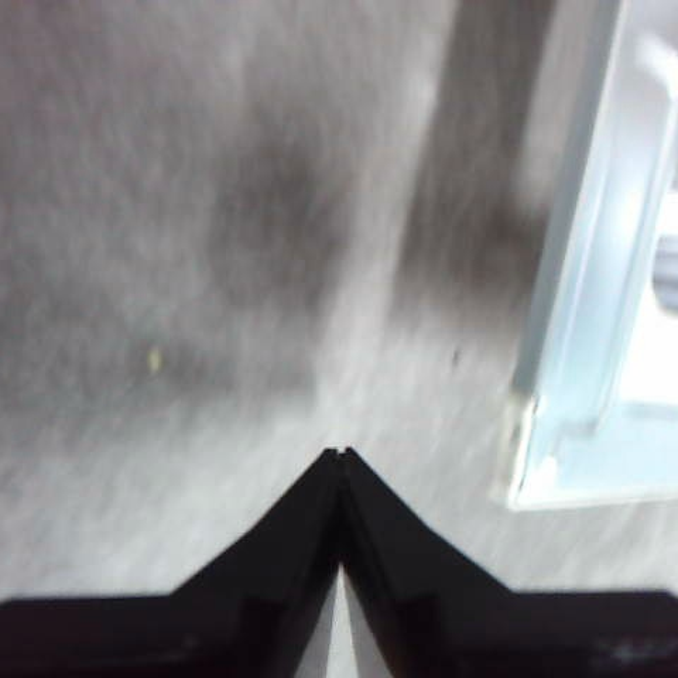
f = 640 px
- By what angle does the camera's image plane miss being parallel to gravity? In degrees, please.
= 52
